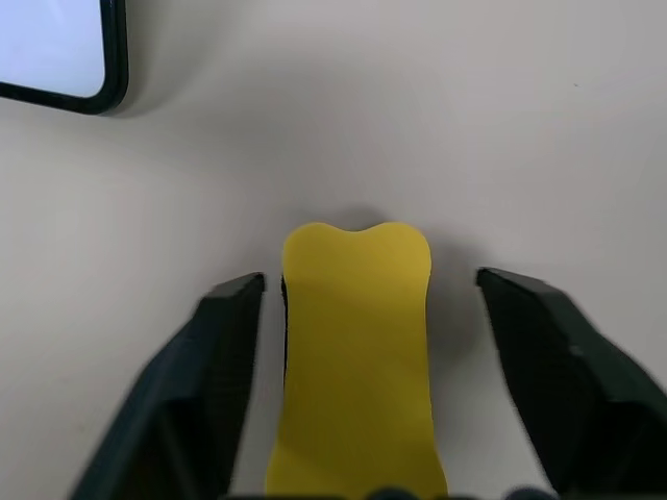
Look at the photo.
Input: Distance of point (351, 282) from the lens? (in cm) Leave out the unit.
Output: 9.5
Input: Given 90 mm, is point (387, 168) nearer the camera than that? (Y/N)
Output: N
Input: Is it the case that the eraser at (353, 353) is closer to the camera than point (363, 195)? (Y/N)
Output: Y
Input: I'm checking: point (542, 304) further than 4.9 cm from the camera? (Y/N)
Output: Y
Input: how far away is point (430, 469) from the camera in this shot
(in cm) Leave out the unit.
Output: 8.4
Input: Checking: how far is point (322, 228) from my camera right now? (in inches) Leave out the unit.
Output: 3.8
